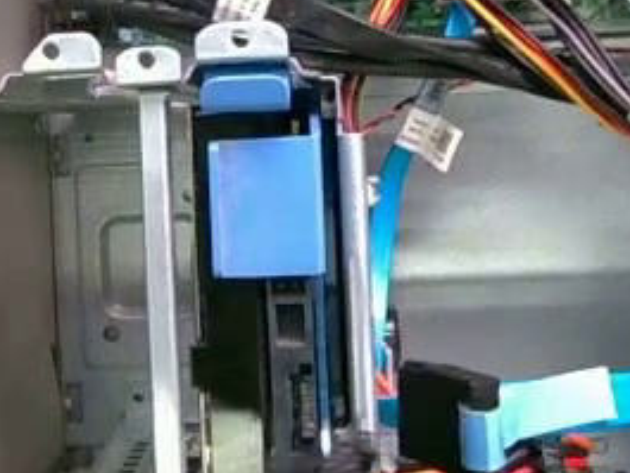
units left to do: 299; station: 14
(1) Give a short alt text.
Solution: Blue-tabbed part and cables inside a metal case
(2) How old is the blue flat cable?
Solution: The photo can't show its age.
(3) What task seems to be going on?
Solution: Someone or a robot seems to be working on the inside of a computer or similar electronic device.
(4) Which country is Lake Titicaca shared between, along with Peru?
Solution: Bolivia
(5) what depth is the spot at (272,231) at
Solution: roughly 17.7 cm
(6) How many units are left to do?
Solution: 299 units
